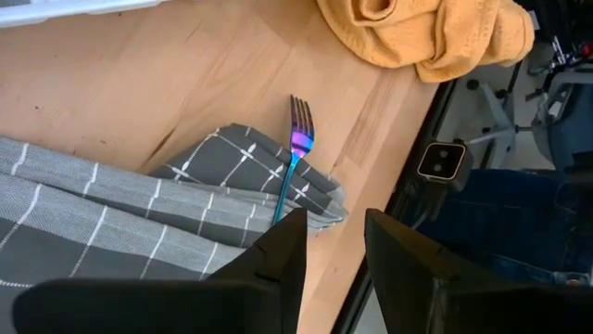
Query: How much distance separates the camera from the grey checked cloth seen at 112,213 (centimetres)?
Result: Maybe 17.3cm.
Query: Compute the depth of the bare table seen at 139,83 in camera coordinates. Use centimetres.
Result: It's roughly 19.2cm from the lens.
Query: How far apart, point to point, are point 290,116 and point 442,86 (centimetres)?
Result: They're about 23.1cm apart.
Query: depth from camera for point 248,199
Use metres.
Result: 0.227m, roughly.
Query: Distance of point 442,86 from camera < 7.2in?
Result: No.
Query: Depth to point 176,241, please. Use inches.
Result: Roughly 7.6in.
